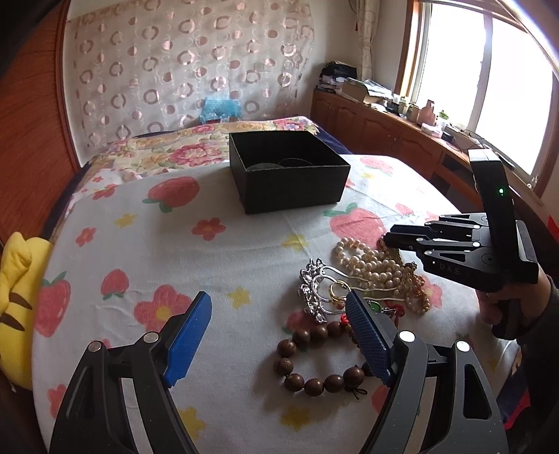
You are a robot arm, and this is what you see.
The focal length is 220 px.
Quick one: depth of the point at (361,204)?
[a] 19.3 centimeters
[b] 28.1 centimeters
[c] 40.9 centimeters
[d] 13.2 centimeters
b
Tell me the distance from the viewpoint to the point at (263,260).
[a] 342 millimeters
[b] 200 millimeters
b
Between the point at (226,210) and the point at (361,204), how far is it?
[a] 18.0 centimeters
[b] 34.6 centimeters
a
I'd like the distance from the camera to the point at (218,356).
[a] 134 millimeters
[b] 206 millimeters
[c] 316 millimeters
a
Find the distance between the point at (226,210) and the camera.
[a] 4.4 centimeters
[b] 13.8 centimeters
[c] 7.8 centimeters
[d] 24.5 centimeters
d
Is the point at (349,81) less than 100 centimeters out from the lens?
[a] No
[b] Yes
a
